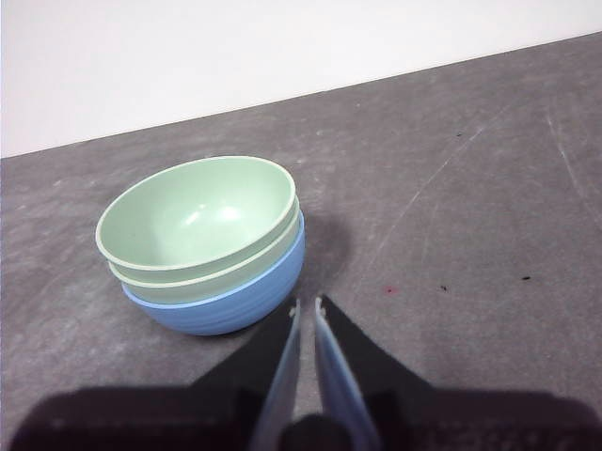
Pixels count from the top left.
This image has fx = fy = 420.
[INFO] measured depth of the spot at column 296, row 132: 24 inches.
[INFO] Euclidean distance the spot at column 296, row 132 to the spot at column 221, row 272: 16 inches.
[INFO] the spot at column 49, row 372 distance to camera: 12 inches.
[INFO] the spot at column 337, row 64 range from camera: 29 inches.
[INFO] camera-nearest of the spot at column 529, row 158 and the spot at column 307, row 129: The spot at column 529, row 158.
[INFO] larger camera distance the spot at column 413, row 433 or the spot at column 221, row 272: The spot at column 221, row 272.
